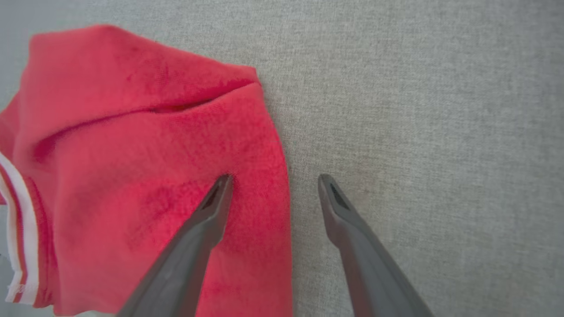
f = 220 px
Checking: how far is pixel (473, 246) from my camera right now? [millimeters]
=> 91 millimetres.
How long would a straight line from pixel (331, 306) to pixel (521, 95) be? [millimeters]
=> 133 millimetres.
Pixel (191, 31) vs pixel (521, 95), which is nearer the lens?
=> Pixel (521, 95).
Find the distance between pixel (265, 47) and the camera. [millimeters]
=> 131 millimetres.
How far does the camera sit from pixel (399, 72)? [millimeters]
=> 108 millimetres.
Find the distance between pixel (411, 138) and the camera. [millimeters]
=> 102 millimetres.
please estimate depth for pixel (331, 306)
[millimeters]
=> 104 millimetres.
